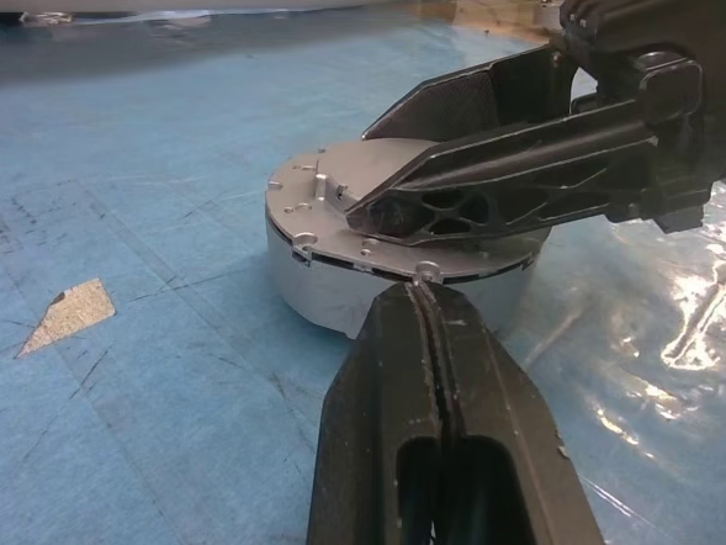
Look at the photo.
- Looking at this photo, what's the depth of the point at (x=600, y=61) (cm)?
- 11.4 cm
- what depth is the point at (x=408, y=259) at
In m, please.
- 0.126 m
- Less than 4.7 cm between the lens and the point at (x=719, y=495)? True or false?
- false
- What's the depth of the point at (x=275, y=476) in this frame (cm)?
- 11.5 cm
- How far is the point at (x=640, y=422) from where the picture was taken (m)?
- 0.135 m
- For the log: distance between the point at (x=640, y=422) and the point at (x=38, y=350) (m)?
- 0.177 m
